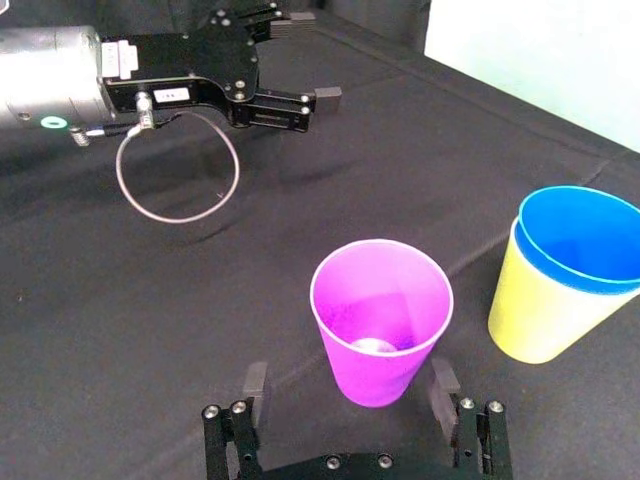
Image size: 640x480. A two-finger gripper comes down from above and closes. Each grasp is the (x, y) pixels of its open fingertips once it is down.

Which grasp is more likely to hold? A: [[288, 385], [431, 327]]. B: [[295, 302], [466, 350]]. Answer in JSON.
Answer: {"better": "B", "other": "finger_hits_object"}

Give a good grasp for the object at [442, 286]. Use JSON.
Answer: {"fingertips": [[294, 311], [464, 338]]}

